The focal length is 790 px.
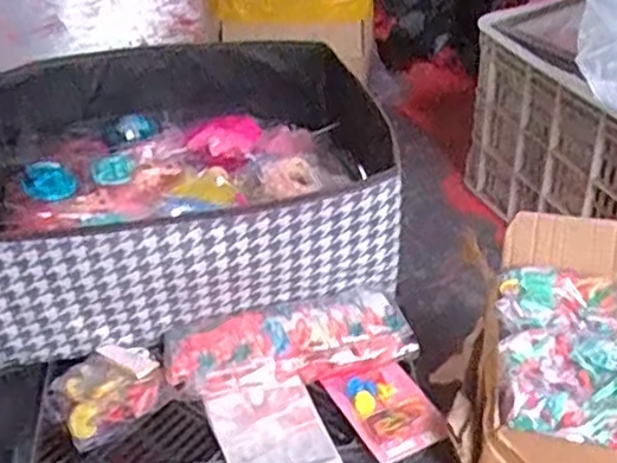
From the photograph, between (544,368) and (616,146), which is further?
(616,146)

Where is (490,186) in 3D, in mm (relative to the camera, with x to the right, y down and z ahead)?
(304, -75, 1293)

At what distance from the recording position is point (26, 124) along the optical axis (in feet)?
3.162

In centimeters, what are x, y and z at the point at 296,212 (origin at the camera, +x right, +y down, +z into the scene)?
(-1.1, -1.8, 72.0)

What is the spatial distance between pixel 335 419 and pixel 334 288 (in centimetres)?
13.3

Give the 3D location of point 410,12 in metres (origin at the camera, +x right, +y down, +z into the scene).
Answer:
(0.196, -0.422, 1.484)

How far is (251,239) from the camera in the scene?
73.1 cm

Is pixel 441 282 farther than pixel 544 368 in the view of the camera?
Yes

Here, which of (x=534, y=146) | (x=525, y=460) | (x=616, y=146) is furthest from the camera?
(x=534, y=146)

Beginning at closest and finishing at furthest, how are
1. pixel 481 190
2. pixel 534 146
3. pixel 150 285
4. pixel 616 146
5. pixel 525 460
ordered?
pixel 525 460
pixel 150 285
pixel 616 146
pixel 534 146
pixel 481 190

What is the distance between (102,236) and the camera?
2.268 ft

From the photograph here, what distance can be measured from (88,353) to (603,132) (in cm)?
67.2

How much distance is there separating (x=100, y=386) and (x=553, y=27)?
811 millimetres

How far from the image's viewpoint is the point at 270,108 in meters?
1.032

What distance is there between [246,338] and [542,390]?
28.1cm

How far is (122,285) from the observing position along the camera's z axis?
740 mm

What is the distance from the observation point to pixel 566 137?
1089mm

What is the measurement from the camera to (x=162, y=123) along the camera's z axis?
3.103ft

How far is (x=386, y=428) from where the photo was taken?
729 millimetres

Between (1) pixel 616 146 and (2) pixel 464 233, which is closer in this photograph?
(1) pixel 616 146

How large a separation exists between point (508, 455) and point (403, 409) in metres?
0.121

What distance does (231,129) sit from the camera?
92.7 centimetres

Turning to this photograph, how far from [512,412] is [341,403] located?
16.4cm
